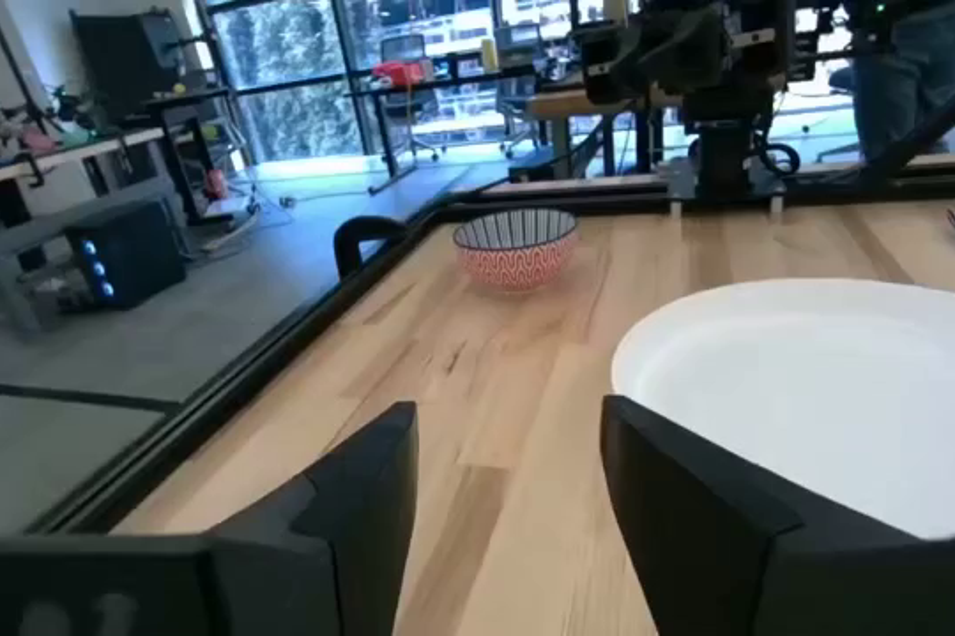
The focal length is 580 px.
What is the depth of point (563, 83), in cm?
218.8
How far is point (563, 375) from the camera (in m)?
0.411
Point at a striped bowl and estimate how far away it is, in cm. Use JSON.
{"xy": [515, 262], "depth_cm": 52.6}
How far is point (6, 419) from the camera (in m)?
2.164
